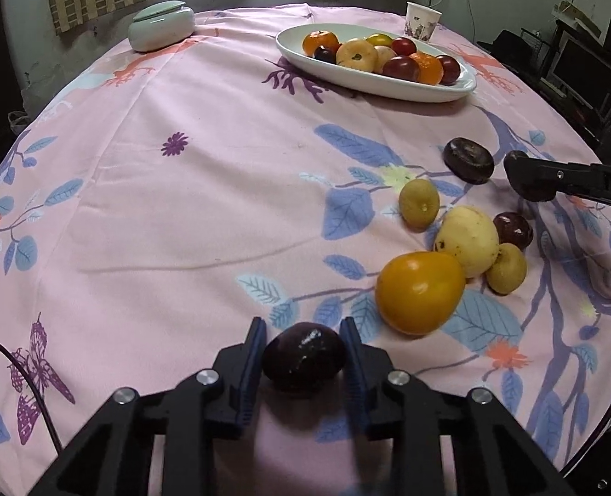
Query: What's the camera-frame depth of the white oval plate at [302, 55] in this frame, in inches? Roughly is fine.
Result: around 9 in
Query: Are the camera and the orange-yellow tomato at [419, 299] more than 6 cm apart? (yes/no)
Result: yes
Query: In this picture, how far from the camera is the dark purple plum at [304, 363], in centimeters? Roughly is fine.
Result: around 10 cm
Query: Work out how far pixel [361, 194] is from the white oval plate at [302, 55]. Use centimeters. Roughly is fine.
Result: around 17 cm
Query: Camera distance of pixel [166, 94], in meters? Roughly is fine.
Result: around 0.25 m
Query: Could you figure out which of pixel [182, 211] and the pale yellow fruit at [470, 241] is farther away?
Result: pixel [182, 211]
